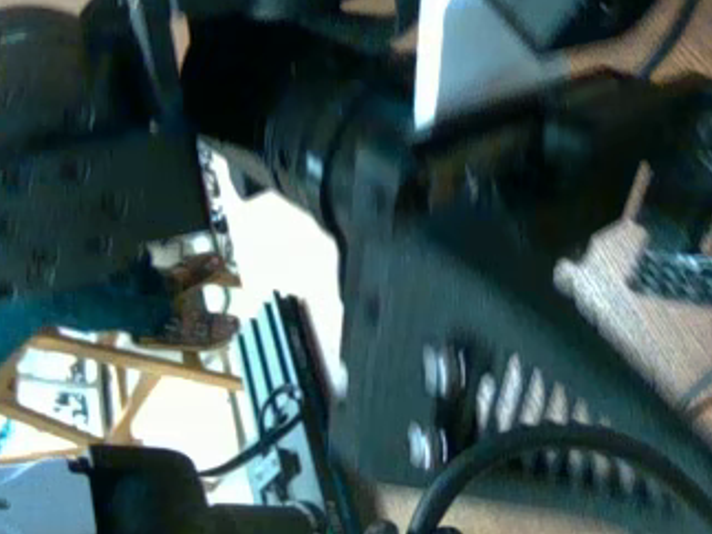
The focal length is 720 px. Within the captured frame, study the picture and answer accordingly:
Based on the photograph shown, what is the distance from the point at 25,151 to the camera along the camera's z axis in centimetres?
19.0

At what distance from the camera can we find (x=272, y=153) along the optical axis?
209 millimetres

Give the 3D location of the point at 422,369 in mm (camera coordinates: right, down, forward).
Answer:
(13, 20, 135)

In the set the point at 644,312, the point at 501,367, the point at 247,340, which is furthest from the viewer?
the point at 247,340

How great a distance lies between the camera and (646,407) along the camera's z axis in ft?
0.38

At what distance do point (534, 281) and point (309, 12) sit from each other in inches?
4.26

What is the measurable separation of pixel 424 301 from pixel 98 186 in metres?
0.11

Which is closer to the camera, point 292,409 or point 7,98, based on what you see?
point 7,98

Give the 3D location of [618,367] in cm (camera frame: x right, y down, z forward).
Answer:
(4.5, 1.7, 11.8)

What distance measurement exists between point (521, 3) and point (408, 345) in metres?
0.07

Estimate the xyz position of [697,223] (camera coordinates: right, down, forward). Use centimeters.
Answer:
(10.1, -1.3, 20.3)

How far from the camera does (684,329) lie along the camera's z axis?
1.004 ft

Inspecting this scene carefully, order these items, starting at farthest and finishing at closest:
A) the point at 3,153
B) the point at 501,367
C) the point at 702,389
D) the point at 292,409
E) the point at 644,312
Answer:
the point at 292,409
the point at 644,312
the point at 702,389
the point at 3,153
the point at 501,367

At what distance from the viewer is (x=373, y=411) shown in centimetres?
14.3

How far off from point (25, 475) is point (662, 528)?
0.30 metres

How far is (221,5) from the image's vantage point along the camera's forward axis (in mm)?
195

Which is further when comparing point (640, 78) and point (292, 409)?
point (292, 409)

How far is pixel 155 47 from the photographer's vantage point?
193 millimetres

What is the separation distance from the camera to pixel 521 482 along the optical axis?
137 mm

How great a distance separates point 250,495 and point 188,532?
13.7 cm

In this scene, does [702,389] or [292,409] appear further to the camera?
[292,409]

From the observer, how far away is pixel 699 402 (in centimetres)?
29.2
